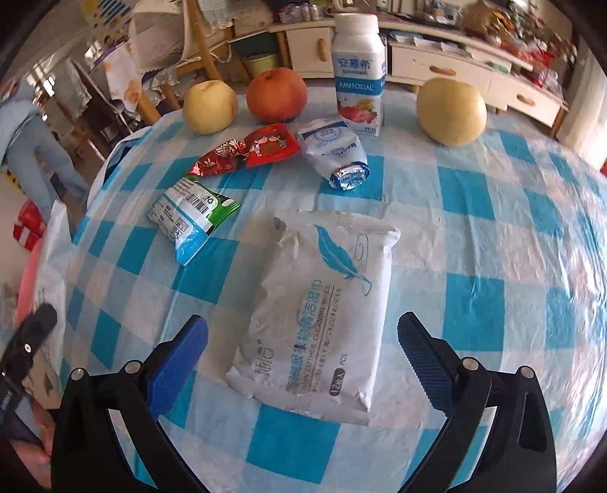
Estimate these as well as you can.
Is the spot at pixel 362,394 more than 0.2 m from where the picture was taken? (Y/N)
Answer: N
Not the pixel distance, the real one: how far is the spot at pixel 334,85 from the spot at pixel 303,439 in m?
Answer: The Euclidean distance from the spot at pixel 334,85 to the spot at pixel 303,439 measures 1.450 m.
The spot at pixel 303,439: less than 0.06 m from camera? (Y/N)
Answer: N
